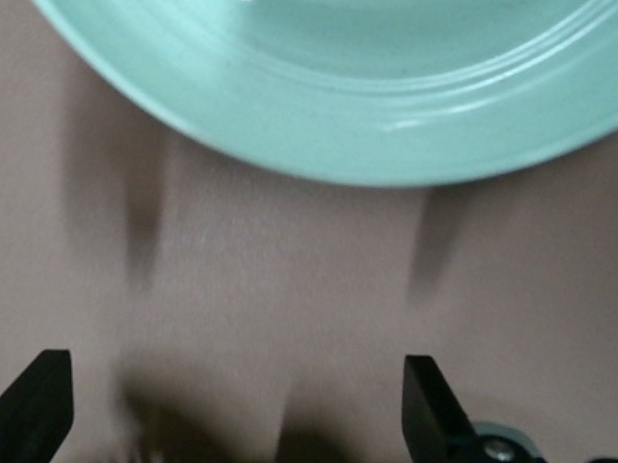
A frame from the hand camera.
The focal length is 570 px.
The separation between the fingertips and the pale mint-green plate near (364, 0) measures 115 mm.
